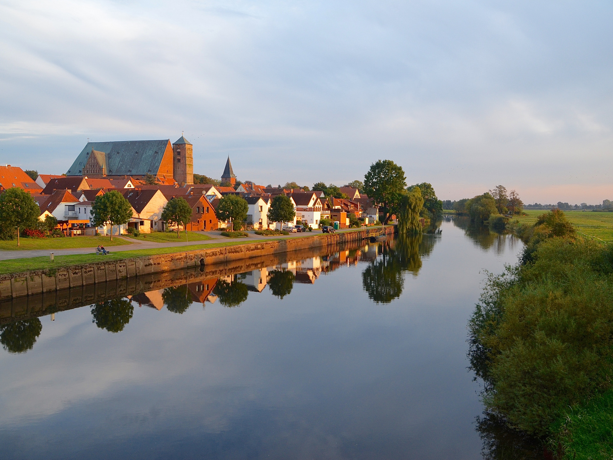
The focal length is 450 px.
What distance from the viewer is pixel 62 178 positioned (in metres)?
72.5

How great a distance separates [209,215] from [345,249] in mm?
19280

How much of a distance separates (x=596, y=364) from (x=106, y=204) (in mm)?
41789

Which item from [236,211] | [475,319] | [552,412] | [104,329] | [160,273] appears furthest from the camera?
[236,211]

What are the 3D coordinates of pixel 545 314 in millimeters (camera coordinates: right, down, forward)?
(6450, 2268, 11932)

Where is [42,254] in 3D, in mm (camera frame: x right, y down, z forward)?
(-19037, 1772, 32904)

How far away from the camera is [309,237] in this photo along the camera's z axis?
59322 mm

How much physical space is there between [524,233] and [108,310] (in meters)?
62.3

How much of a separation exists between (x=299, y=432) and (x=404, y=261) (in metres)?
37.9

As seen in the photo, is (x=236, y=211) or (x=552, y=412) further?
(x=236, y=211)

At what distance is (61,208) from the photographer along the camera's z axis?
5151cm

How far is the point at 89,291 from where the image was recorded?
29.4m

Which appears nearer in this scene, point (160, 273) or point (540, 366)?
point (540, 366)

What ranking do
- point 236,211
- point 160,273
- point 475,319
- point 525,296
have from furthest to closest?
1. point 236,211
2. point 160,273
3. point 475,319
4. point 525,296

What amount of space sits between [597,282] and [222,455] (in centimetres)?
1146

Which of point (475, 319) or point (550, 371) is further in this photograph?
point (475, 319)

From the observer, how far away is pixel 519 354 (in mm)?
11062

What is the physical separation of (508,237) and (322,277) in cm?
5236

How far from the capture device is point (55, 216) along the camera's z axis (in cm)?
5076

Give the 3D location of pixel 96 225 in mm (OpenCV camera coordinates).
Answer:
(-20178, -467, 43656)

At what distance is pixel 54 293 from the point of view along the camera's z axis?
2782cm

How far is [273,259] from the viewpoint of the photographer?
161 ft

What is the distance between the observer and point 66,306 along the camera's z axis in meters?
26.0
